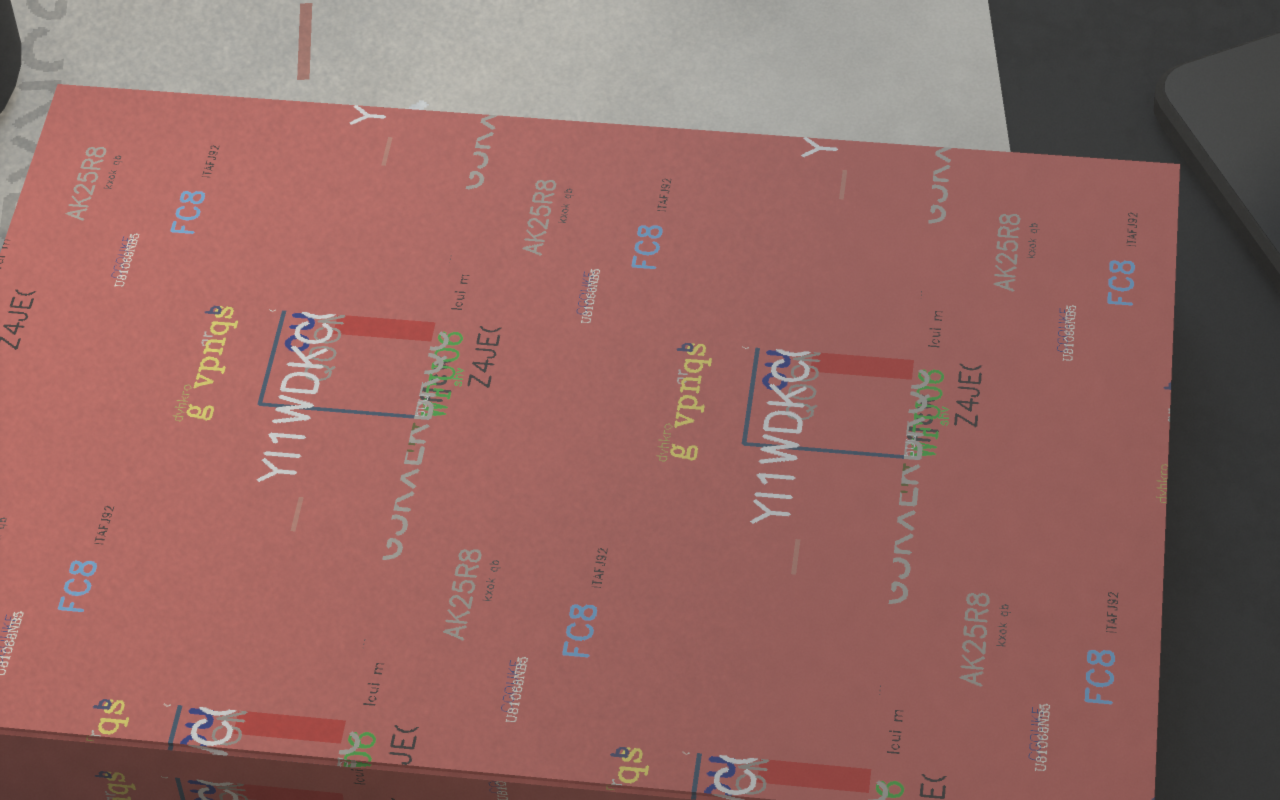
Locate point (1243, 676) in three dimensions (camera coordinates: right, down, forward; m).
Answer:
(0.121, 0.056, 0.660)

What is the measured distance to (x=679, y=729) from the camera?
0.615 metres

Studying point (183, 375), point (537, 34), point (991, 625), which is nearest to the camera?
point (991, 625)

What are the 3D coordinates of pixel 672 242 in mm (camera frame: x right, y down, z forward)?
(7, -33, 692)

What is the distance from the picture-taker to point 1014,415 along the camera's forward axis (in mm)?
660

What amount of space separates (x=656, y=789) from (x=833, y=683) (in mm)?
40

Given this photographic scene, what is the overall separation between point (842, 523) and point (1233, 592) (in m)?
0.088

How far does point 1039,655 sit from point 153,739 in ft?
0.551

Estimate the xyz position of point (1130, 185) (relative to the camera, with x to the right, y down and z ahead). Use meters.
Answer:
(0.104, -0.046, 0.698)

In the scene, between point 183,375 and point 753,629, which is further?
point 183,375

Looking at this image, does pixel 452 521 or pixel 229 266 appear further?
pixel 229 266

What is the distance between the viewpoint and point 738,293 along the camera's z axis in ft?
2.240

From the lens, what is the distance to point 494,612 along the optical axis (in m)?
0.634

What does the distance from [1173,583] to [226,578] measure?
193mm

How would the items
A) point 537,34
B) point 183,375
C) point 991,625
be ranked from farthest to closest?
point 537,34, point 183,375, point 991,625

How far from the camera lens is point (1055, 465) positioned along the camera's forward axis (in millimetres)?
651

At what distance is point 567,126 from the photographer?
2.345 feet

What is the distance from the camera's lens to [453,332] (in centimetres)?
67.9

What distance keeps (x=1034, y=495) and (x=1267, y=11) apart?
7.35 inches

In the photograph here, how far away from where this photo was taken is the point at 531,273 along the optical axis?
2.258ft

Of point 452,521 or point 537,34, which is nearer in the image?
point 452,521

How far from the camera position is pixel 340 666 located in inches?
24.68

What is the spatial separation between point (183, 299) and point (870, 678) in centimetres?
17.1
